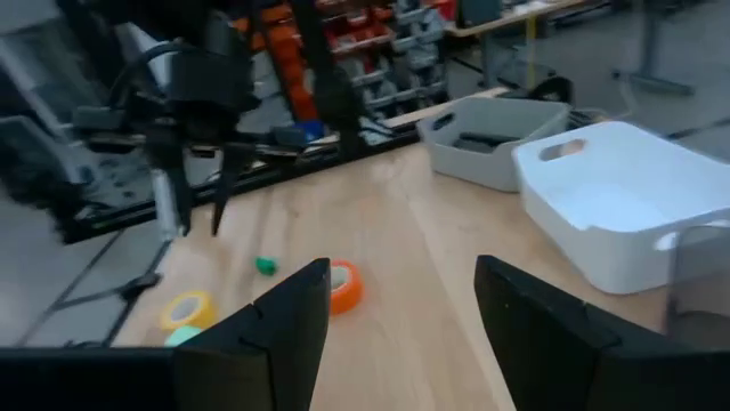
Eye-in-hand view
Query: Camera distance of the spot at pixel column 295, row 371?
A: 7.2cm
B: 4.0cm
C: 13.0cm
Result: A
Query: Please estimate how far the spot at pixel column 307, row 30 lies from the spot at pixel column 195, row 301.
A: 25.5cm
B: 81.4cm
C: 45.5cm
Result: C
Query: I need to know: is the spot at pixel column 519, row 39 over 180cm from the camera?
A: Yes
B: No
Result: A
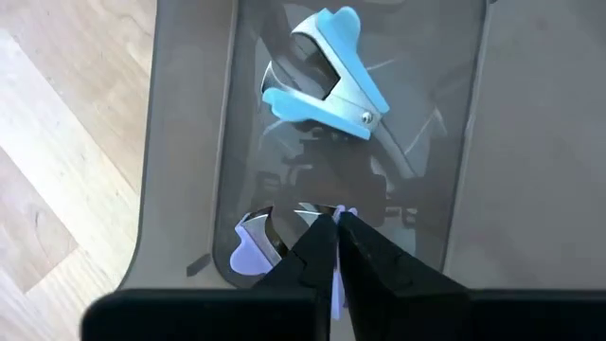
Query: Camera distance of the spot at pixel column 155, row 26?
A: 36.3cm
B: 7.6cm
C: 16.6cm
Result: C
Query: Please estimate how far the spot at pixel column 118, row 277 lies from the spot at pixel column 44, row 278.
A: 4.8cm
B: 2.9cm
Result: A
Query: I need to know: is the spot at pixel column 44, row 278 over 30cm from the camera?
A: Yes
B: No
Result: B
